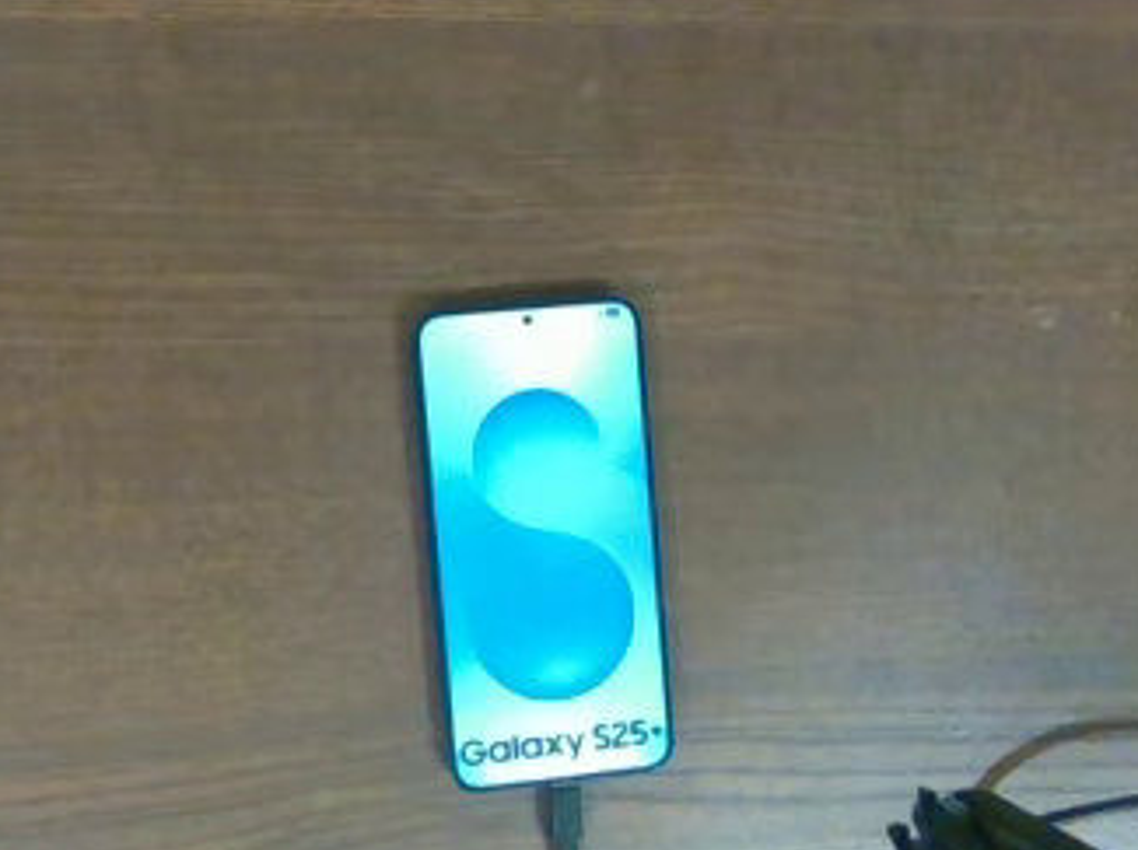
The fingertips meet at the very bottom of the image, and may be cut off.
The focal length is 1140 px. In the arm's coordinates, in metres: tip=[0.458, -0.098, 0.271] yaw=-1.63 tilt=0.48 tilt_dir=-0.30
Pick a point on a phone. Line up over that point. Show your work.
Phone: at (530, 369)
Spot straight below the gripper: (295, 550)
Offset right in the picture ~ 0.076 m
Offset up in the picture ~ 0.060 m
Picture right, in the arm's axes = (cos(yaw), sin(yaw)) = (cos(-1.63), sin(-1.63)) = (-0.059, -0.998)
Picture up, in the arm's axes = (-sin(yaw), cos(yaw)) = (0.998, -0.059)
Move = offset right * picture right + offset up * picture up = 0.076 * (-0.059, -0.998) + 0.060 * (0.998, -0.059) = (0.055, -0.079) m
Goal = tip + move = (0.458, -0.098) + (0.055, -0.079) = (0.513, -0.177) m
Length of the move = sqrt(0.055**2 + (-0.079)**2) = 0.096 m
Lined up before moving (within 0.02 m)? 0.096 >= 0.02, so no
